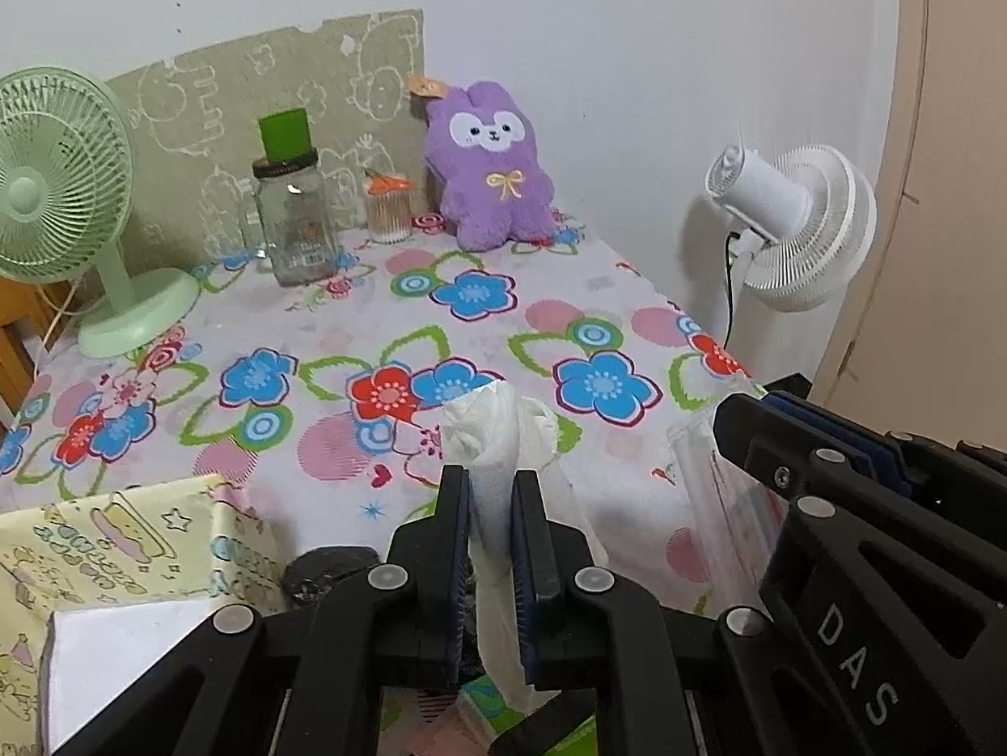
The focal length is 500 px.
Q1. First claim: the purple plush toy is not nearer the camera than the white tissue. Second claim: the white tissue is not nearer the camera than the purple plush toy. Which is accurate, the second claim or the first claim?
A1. The first claim.

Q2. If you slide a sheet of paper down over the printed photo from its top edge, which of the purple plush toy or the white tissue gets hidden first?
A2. The purple plush toy.

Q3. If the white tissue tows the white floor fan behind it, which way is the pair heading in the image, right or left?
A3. Left.

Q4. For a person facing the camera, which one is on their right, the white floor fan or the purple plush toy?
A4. The purple plush toy.

